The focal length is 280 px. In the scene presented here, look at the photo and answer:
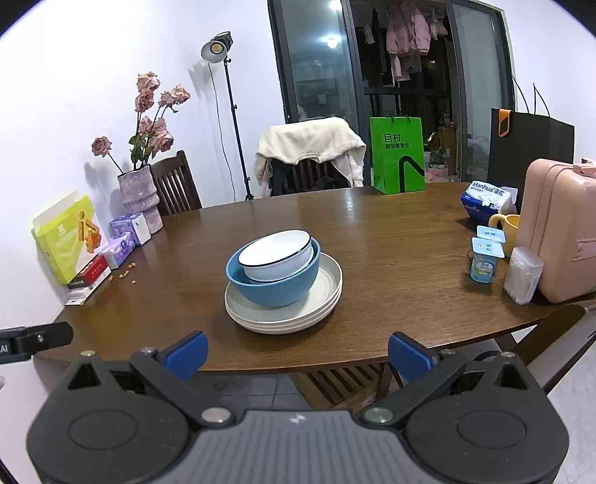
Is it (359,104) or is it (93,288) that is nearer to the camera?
(93,288)

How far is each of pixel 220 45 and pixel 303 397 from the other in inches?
84.73

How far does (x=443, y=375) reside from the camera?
0.068 m

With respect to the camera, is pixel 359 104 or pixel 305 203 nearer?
pixel 305 203

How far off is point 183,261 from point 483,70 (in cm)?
299.5

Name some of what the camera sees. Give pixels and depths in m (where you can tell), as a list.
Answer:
- yogurt cup [484,260]: 0.413 m
- yellow mug [509,225]: 0.466 m
- white bowl [276,255]: 0.401 m
- larger blue bowl [274,285]: 0.369 m
- pink case [559,231]

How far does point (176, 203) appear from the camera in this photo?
127.8 centimetres

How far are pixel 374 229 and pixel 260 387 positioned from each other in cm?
88.9

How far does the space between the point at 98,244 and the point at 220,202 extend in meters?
1.480

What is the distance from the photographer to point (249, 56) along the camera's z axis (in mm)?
1652

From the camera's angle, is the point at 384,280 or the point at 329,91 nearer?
the point at 384,280

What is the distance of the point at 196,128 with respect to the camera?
64.17 inches

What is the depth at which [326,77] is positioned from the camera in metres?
1.923

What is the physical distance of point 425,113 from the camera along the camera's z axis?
347.2 centimetres

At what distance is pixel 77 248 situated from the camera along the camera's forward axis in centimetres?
57.3

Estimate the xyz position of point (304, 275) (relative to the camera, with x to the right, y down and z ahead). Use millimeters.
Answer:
(8, 11, 385)

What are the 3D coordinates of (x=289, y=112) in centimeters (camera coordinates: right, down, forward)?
(-8.2, -128.3, 202.0)

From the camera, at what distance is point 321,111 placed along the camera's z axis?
208.4cm
